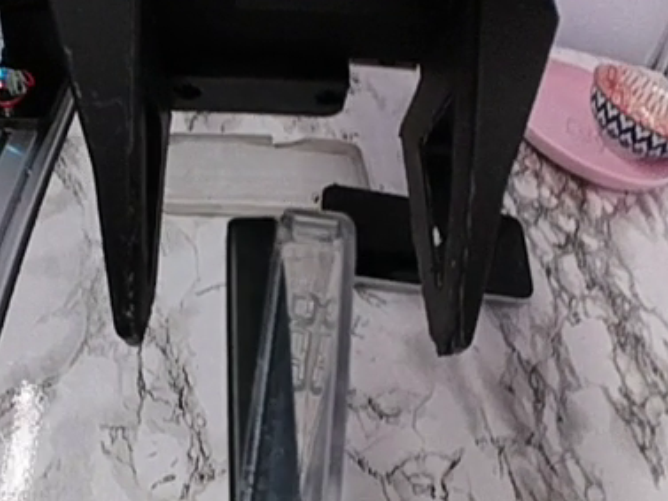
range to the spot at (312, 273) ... 8.1 centimeters
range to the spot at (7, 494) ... 24.3 centimeters
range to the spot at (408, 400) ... 32.8 centimeters
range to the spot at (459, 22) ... 13.2 centimeters
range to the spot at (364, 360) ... 34.1 centimeters
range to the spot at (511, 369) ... 35.6 centimeters
